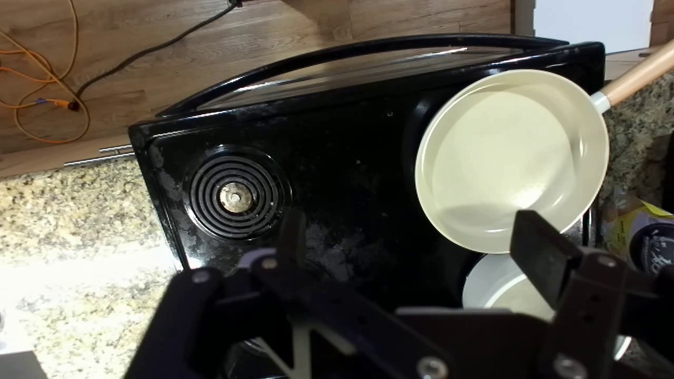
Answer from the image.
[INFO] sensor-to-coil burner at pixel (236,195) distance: 0.667 m
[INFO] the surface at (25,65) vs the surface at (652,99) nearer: the surface at (652,99)
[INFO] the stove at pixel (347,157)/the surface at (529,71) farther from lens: the stove at pixel (347,157)
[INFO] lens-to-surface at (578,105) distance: 0.594 m
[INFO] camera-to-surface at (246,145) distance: 0.646 m
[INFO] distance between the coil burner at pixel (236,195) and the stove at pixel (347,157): 0.203 m
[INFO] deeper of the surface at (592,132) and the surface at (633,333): the surface at (592,132)
